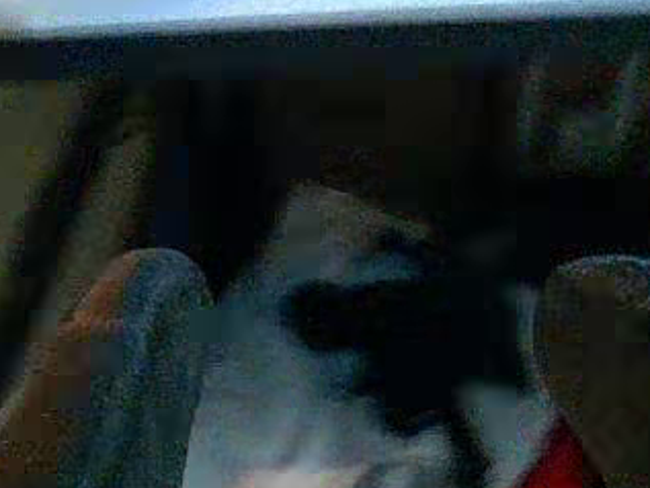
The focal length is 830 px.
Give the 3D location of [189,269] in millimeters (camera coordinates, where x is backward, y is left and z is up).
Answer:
(-97, 16, -3)

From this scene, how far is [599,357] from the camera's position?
91 mm

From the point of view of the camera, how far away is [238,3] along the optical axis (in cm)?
23.9

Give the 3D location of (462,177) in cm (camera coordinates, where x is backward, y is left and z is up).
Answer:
(-86.8, -14.3, 7.0)

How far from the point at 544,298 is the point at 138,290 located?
5.1 centimetres

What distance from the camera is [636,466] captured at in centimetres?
8.5

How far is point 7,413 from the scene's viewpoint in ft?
0.225

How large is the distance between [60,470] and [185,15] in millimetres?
191

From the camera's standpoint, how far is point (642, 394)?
8.2 cm

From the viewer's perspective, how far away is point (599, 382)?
0.092 m

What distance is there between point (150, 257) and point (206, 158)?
65.9 centimetres

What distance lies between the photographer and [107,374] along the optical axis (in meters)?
0.071

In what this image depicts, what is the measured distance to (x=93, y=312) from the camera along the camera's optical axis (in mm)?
81

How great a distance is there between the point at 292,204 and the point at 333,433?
0.269m

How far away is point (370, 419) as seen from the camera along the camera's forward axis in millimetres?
656

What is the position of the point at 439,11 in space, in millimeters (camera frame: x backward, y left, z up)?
(-231, -32, 65)
